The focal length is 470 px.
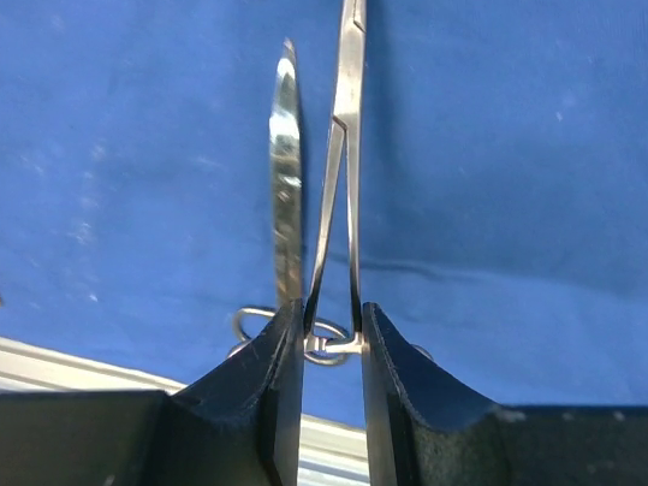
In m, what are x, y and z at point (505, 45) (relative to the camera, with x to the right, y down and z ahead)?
(0.046, -0.050, 0.118)

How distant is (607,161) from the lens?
130 millimetres

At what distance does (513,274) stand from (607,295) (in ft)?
0.105

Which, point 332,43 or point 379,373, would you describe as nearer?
point 379,373

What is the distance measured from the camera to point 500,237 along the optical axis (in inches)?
6.00

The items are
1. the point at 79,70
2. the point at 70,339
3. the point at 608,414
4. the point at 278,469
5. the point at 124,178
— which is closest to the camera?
the point at 608,414

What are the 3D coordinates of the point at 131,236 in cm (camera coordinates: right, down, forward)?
(-7.7, -0.3, 19.1)

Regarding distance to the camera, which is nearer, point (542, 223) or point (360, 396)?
point (542, 223)

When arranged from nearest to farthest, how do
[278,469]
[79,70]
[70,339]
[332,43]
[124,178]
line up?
[278,469]
[332,43]
[79,70]
[124,178]
[70,339]

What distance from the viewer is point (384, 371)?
0.298 feet

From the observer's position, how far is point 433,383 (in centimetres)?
8.3

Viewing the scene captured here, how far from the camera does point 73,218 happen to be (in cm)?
19.3

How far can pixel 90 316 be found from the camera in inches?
9.12

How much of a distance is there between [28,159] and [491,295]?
0.584ft

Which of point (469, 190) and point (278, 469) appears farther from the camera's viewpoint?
point (469, 190)

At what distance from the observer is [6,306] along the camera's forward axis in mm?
244

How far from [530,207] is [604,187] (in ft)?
0.068

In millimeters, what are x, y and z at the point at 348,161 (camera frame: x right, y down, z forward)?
(7, -24, 142)

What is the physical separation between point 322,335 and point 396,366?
0.109m

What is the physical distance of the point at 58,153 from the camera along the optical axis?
0.174 m

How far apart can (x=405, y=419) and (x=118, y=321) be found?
200mm

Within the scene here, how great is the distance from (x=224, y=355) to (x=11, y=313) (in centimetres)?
11.8

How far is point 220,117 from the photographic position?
0.150 metres
